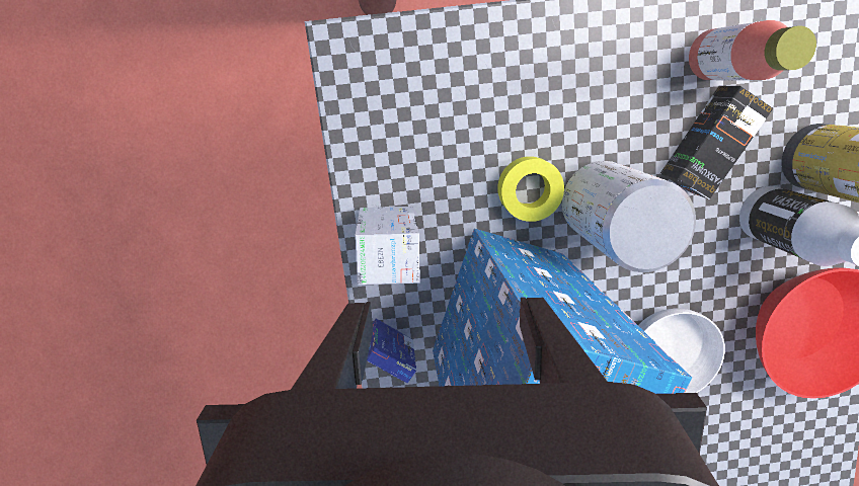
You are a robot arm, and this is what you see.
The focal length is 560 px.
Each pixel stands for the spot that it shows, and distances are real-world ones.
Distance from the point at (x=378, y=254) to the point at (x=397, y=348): 4.8 inches
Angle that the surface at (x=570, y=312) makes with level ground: 90 degrees
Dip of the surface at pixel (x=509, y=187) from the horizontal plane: 1 degree
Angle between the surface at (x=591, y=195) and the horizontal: 90 degrees
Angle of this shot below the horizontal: 73 degrees
